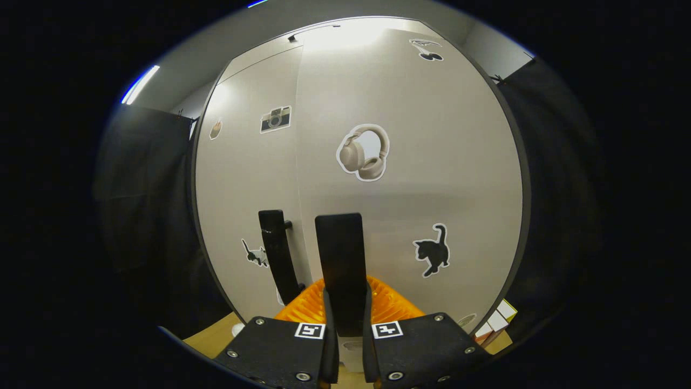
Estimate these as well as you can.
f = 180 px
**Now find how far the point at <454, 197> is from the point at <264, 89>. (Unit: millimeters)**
Straight line: 317mm.

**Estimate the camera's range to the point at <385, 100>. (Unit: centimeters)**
Roughly 16.3cm.

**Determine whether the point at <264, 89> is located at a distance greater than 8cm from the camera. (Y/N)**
Y

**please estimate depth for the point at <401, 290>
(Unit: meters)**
I'd say 0.161m.

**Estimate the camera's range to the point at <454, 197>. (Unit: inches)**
The depth is 5.9in.

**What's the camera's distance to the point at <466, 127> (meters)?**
It's roughly 0.143m from the lens.

